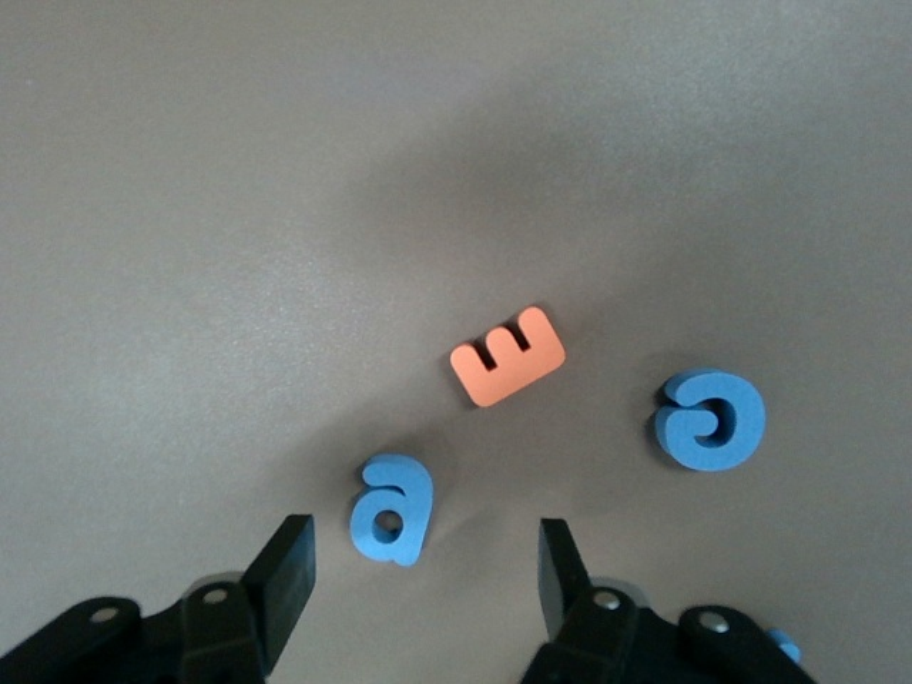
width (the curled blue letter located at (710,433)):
3.1 cm.
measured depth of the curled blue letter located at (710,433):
17.8 cm.
